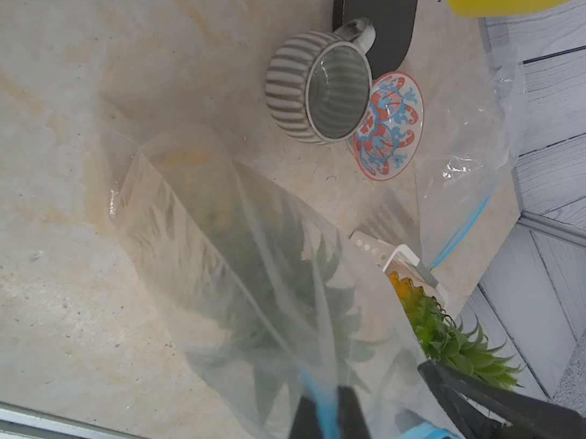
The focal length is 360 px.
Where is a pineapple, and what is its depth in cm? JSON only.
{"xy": [447, 344], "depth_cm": 46.6}
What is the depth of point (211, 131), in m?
0.350
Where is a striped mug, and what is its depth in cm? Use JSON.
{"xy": [331, 56], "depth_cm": 33.8}
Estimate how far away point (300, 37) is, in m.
0.335
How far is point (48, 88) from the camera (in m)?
0.267
